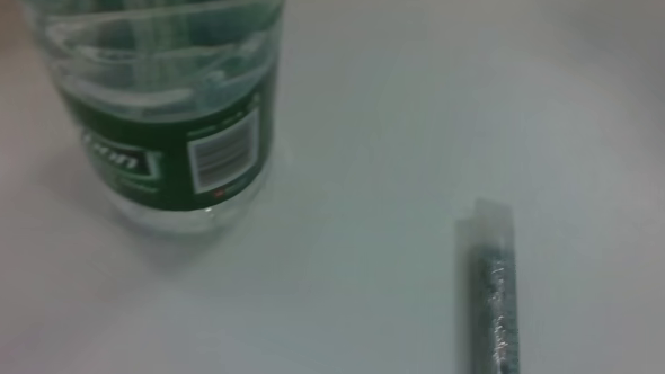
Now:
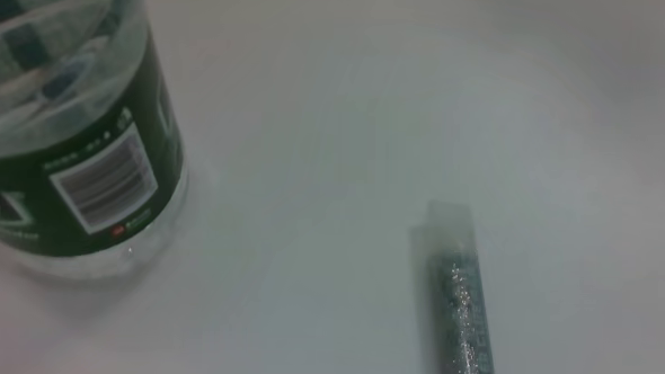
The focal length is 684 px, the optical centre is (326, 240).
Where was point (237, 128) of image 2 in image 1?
[310, 114]
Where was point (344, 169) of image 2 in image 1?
[402, 161]
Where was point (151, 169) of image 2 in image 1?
[257, 146]
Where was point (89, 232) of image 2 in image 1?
[197, 192]
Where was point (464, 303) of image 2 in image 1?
[500, 290]
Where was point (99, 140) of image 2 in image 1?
[233, 117]
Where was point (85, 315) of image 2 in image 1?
[169, 264]
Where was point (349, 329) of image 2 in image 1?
[397, 302]
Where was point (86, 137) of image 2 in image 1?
[225, 114]
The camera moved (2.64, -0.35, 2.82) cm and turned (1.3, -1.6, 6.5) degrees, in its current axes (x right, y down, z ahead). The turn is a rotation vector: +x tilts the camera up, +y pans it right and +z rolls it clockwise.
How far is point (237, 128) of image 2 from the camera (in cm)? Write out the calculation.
In image 1: (310, 114)
Lens distortion: small
Corrected for the turn = (310, 114) rotated by (-1.3, 1.6, -6.5) degrees = (316, 132)
Disparity in x = 316 - 237 = 79 px
Pixels from centre = 316 - 326 = -10 px
Depth = (focal length * move right - pixels from centre * move ahead) / disparity = (684 * 2.64 - (-10) * 2.82) / 79 = (1805.76 - (-28.2)) / 79 = 1833.96 / 79 = 23.2 cm
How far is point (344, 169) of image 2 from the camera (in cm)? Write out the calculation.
In image 1: (402, 161)
Lens distortion: small
Corrected for the turn = (402, 161) rotated by (-1.3, 1.6, -6.5) degrees = (413, 167)
Disparity in x = 413 - 344 = 69 px
Pixels from centre = 413 - 326 = 87 px
Depth = (focal length * move right - pixels from centre * move ahead) / disparity = (684 * 2.64 - 87 * 2.82) / 69 = (1805.76 - 245.34) / 69 = 1560.42 / 69 = 22.6 cm
